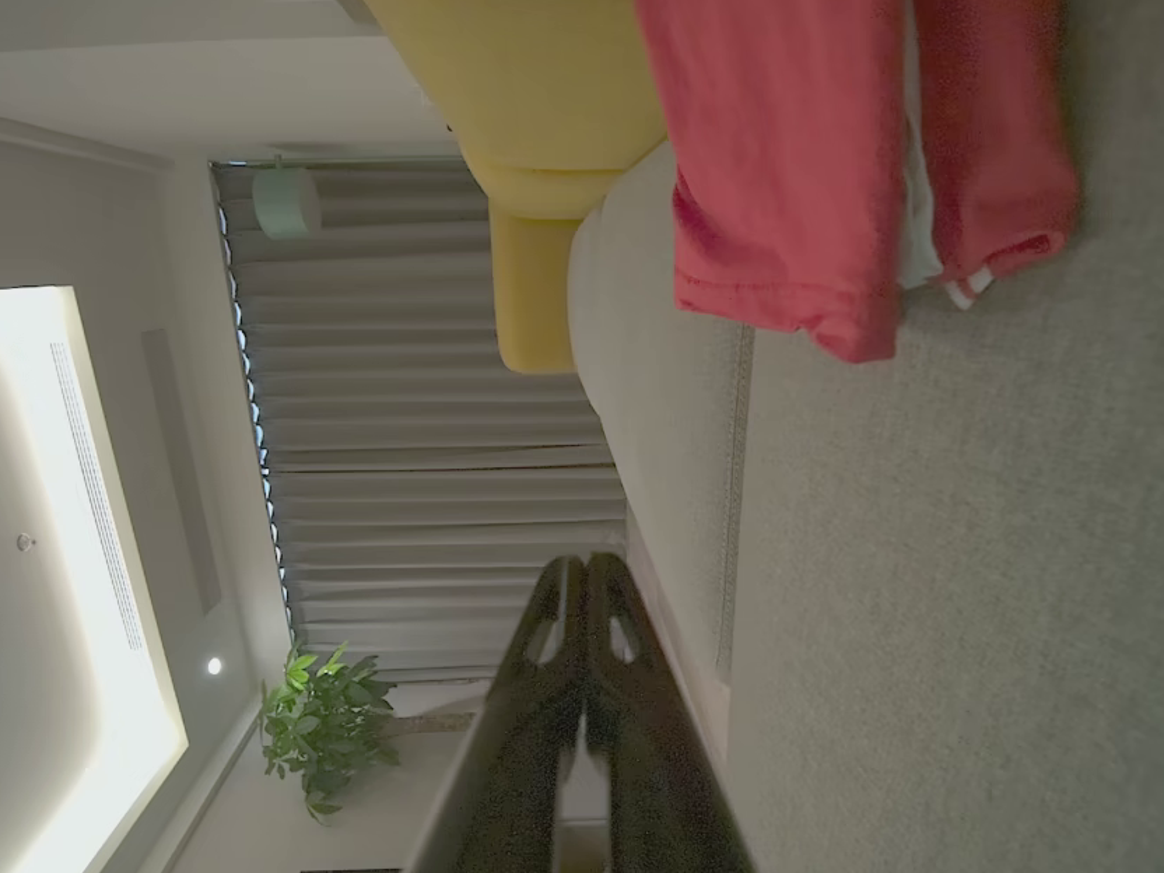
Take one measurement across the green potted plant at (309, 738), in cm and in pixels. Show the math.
Actual size: about 69.5 cm
Opposite edges: (267, 773), (381, 681)
Size in the image = sqrt((381 - 267)^2 + (773 - 681)^2) = 146 px
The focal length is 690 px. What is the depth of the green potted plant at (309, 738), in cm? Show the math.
Depth = focal length * actual size / size in the image = 690 * 69.5 / 146 = 328.5 cm
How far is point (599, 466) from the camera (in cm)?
375.7
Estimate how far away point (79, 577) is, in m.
2.875
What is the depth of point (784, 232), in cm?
21.6
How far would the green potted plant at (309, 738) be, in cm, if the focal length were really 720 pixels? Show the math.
Depth = focal length * actual size / size in the image = 720 * 69.5 / 146 = 342.7 cm
